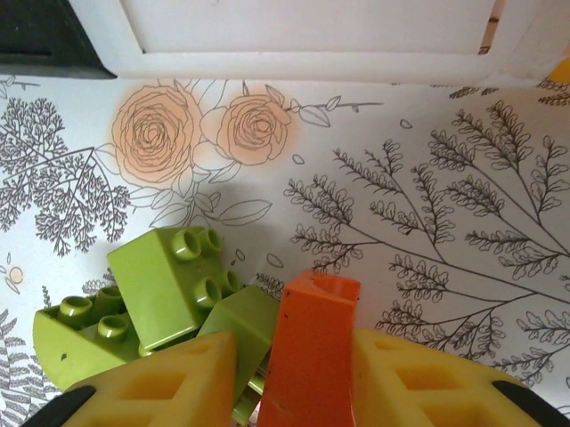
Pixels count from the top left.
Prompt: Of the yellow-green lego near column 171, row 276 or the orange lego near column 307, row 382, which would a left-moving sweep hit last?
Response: The yellow-green lego

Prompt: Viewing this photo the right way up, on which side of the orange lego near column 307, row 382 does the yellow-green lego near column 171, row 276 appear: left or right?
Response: Left

